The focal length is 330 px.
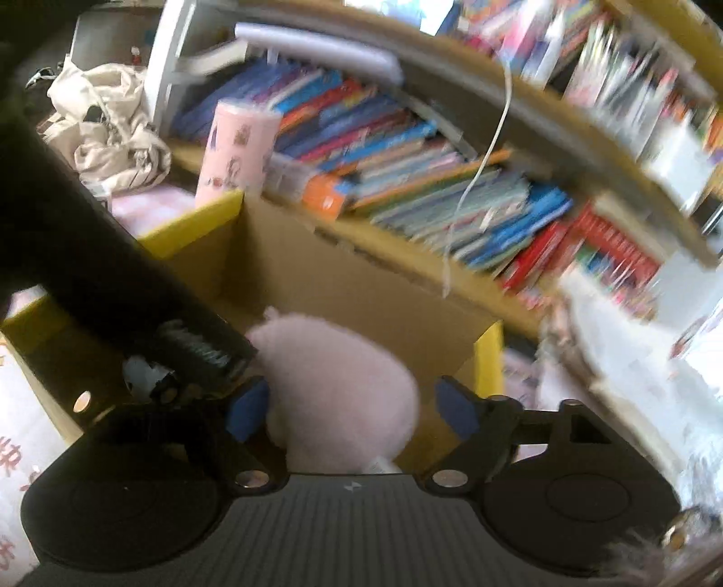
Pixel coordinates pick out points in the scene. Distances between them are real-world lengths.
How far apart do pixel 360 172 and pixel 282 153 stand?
12.9 centimetres

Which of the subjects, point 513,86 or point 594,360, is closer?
point 594,360

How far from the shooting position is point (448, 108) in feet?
1.352

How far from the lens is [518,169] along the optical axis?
1.371 feet

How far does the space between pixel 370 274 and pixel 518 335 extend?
0.341 metres

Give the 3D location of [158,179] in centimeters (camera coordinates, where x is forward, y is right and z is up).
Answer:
(43.5, -29.1, 18.6)

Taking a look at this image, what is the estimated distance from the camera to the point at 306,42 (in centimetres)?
31.2

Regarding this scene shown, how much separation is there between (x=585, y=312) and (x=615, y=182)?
0.799 feet

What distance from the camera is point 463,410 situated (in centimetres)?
10.6

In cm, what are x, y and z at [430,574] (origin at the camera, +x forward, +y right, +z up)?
(3.5, 1.1, -3.8)

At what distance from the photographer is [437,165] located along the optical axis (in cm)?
44.2

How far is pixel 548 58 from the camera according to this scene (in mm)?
272

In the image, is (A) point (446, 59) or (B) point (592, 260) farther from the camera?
(B) point (592, 260)

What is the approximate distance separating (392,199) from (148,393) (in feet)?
1.400

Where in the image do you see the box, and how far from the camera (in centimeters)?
(490, 357), 22.2 centimeters

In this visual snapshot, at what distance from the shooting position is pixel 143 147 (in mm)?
397

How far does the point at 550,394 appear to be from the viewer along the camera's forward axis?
314 millimetres

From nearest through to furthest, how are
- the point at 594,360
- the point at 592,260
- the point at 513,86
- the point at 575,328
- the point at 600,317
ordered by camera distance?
the point at 594,360 < the point at 575,328 < the point at 513,86 < the point at 600,317 < the point at 592,260
